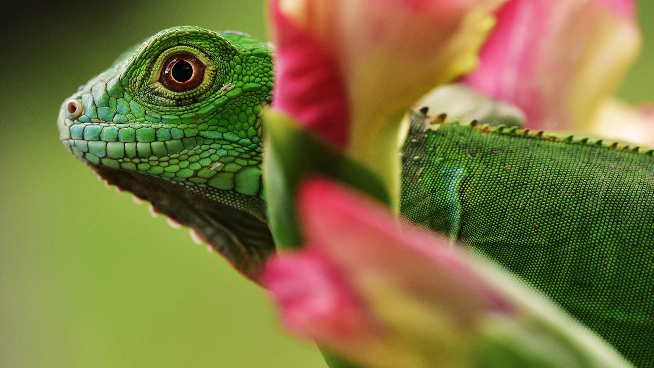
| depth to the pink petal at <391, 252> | 12.6 centimeters. |
